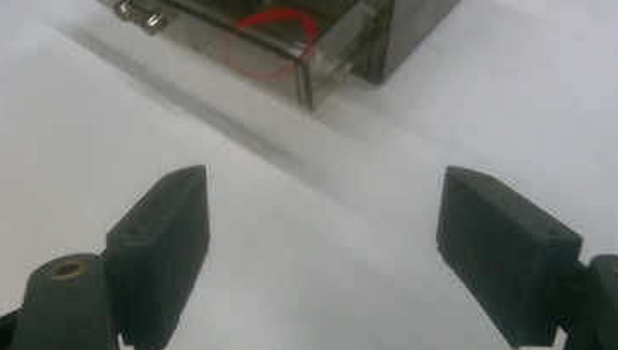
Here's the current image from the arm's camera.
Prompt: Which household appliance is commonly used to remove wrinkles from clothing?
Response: An iron

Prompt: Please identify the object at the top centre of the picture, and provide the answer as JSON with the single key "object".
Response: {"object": "translucent container with an open drawer"}

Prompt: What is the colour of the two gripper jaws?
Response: Dark grey to black

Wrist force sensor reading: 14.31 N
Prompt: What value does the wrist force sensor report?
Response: The wrist force sensor reports 14.31 N.

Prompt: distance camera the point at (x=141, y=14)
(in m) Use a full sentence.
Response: The z-distance from the camera to the point at (x=141, y=14) is 0.194 meters.

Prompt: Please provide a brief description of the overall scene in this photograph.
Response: The photograph looks down on a pale, smooth surface, with the two dark jaws of a gripper visible on either side. Near the top edge is a translucent, smoky-coloured container with an open compartment, in or behind which a thin, looped item can be seen.

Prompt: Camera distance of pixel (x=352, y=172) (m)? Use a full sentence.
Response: Pixel (x=352, y=172) lies at roughly 0.195 meters from the camera.

